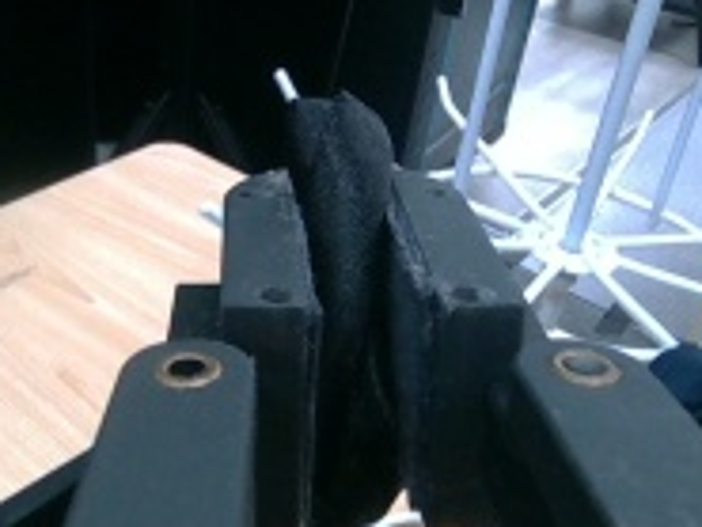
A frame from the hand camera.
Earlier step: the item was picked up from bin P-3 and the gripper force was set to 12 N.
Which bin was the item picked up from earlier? Bin P-3
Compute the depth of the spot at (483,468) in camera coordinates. Looks like 3.3in.
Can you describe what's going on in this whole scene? A dark gripper is holding something black and soft-looking between its jaws, with a small white tip sticking out at the top. A light wood-toned surface is on the left, and a white structure with poles and spreading arms stands on the right. The background at the upper left is very dark.
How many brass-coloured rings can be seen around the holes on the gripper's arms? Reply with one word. Two
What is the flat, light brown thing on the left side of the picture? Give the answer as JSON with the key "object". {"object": "wooden table"}
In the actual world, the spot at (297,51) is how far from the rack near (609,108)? I'd say 52.1in.
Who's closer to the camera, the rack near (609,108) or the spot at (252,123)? The rack near (609,108) is closer.
